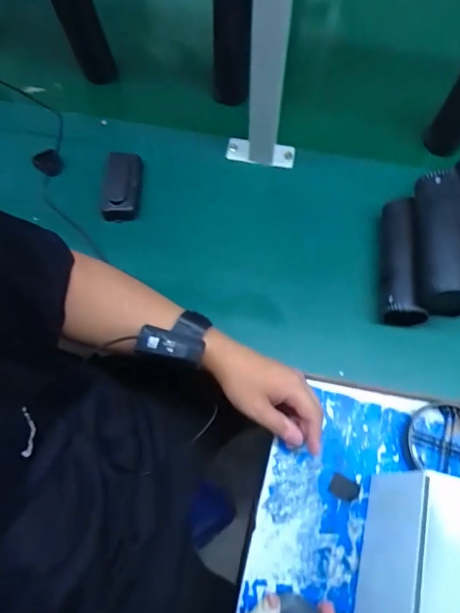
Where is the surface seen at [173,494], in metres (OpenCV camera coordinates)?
(-0.069, 0.227, 0.502)

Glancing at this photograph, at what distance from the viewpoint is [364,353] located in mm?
524

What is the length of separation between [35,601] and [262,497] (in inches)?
9.28

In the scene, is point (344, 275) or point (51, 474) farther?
point (344, 275)

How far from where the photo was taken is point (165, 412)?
53.6cm

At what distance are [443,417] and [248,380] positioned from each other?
256 millimetres

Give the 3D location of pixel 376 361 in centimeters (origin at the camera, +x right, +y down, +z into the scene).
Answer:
(18.5, 6.9, 51.9)

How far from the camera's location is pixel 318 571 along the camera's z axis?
0.442 meters

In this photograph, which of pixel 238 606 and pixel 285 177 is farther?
pixel 285 177

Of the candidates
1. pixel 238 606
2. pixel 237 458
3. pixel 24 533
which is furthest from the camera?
pixel 237 458

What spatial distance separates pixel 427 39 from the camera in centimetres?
108.3

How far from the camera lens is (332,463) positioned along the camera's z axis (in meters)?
0.483

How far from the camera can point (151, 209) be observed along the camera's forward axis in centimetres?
64.8

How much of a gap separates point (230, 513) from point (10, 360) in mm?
927

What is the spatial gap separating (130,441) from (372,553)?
0.305 metres

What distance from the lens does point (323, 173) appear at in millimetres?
617

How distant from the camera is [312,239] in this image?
605 mm

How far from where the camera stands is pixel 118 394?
514 mm

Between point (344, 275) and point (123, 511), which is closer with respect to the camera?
point (123, 511)

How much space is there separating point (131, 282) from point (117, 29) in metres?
0.744

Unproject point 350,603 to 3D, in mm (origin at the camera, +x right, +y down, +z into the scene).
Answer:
(128, 315, 428)

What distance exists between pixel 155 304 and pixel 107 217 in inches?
7.22

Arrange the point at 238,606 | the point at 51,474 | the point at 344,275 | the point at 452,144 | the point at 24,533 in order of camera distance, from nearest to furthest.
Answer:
the point at 24,533 → the point at 51,474 → the point at 238,606 → the point at 344,275 → the point at 452,144
